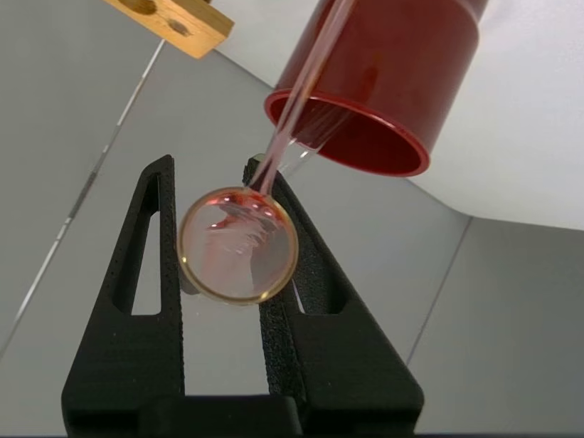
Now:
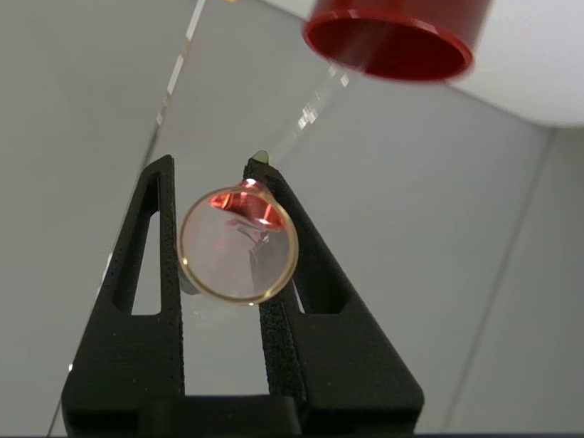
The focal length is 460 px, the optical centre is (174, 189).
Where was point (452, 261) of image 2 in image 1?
hidden
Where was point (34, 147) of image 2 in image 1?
out of view
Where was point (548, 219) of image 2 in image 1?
[459, 302]
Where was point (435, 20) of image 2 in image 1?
[398, 118]
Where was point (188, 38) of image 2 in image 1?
[143, 77]
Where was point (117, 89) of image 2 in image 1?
[62, 120]
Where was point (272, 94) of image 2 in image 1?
[221, 149]
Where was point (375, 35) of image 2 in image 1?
[333, 117]
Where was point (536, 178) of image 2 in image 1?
[453, 262]
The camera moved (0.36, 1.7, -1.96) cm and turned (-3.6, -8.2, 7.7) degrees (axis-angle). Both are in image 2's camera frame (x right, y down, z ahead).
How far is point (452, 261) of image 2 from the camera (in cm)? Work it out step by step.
Match in image 1: hidden, so can't triangulate
Estimated depth ~ 49.8 cm
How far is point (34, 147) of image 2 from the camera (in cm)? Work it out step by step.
Match in image 1: out of view, so can't triangulate
Estimated depth ~ 41.2 cm
